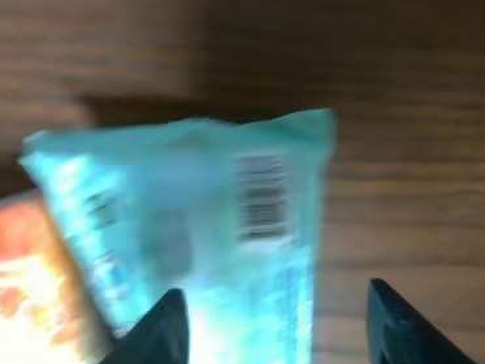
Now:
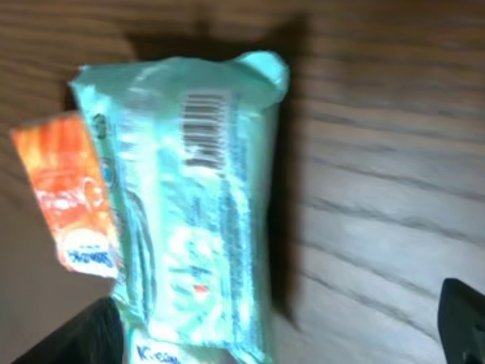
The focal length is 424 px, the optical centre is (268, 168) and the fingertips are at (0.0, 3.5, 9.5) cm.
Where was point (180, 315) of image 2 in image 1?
out of view
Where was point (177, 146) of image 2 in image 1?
[229, 220]
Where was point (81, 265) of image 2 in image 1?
out of view
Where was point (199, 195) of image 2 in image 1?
[257, 276]
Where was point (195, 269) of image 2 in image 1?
out of view
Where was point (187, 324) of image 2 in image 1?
out of view
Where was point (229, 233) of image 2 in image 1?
[287, 314]
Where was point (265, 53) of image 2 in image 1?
[312, 111]
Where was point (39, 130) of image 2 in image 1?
out of view
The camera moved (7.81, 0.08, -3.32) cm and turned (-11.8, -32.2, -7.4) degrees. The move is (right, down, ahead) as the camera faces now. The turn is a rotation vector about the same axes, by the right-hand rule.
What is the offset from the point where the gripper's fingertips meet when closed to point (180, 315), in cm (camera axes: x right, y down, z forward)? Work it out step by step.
Match in image 1: out of view, so can't triangulate
Estimated depth ≈ 15.5 cm
Right of the camera = (x - centre x) * depth / focal length = (180 - 268) * 15.5 / 424 = -3.2 cm
Down from the camera = (y - centre y) * depth / focal length = (315 - 168) * 15.5 / 424 = 5.4 cm
Offset = (right, down, depth) - fingertips = (-3.2, 5.4, 15.5) - (0.0, 3.5, 9.5) = (-3.2, 1.9, 6.0) cm
Between the fingers? no
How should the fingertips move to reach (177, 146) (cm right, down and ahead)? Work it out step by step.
Match in image 1: (229, 220)
Lens distortion: small
With the camera's turn undone = (229, 220) rotated by (11.8, 32.2, 7.4) degrees = (482, 142)
Shift in x = 482 - 177 = 305 px
Pixels from centre = 482 - 268 = 214 px
Depth = (focal length * move right - pixels from centre * move ahead) / shift = (424 * 7.81 - 214 * (-3.32)) / 305 = (3311.44 - (-710.48)) / 305 = 4021.92 / 305 = 13.2 cm
Right of the camera = (x - centre x) * depth / focal length = (177 - 268) * 13.2 / 424 = -2.8 cm
Down from the camera = (y - centre y) * depth / focal length = (146 - 168) * 13.2 / 424 = -0.7 cm
Offset = (right, down, depth) - fingertips = (-2.8, -0.7, 13.2) - (0.0, 3.5, 9.5) = (-2.8, -4.2, 3.7) cm
Between the fingers? no
